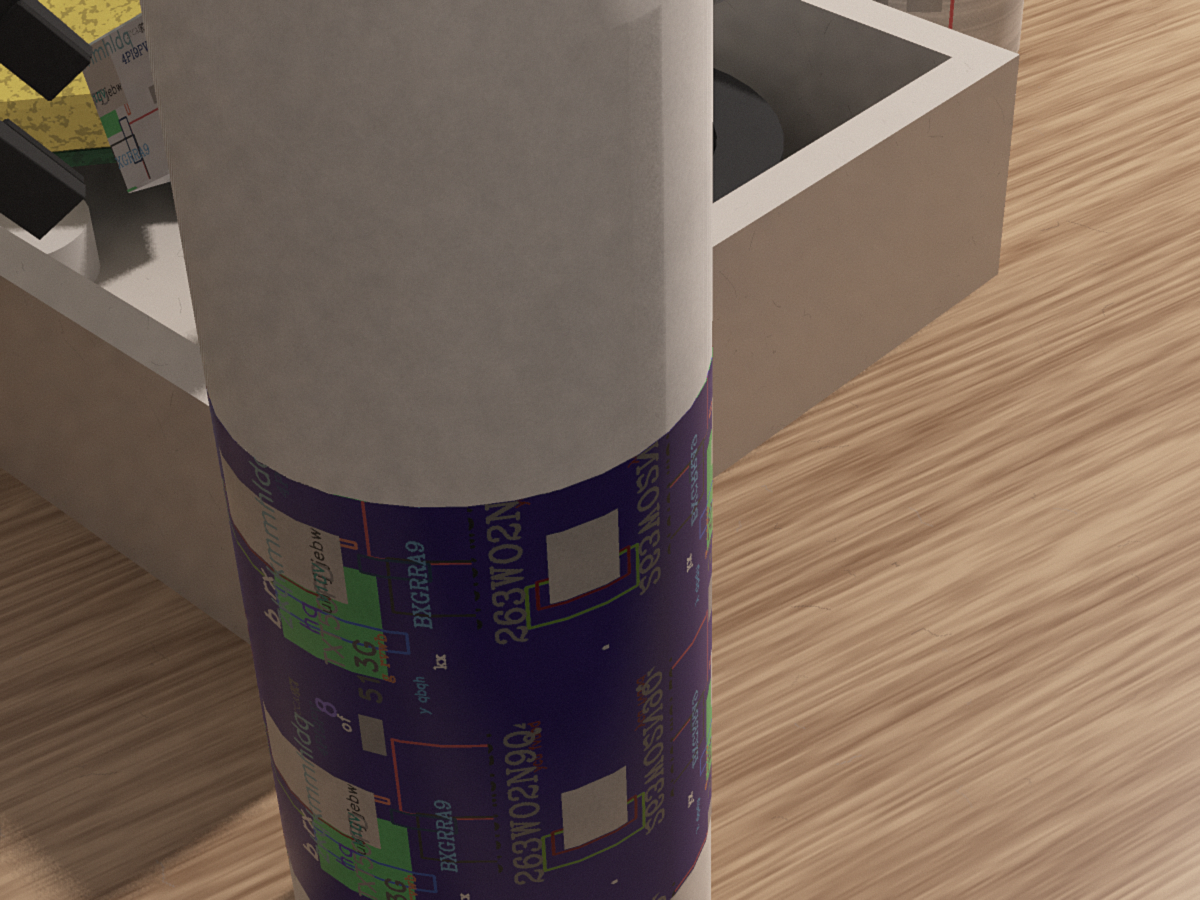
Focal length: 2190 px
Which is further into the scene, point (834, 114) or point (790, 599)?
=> point (834, 114)
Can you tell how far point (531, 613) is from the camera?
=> 36.4 centimeters
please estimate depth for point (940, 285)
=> 64.9 centimeters
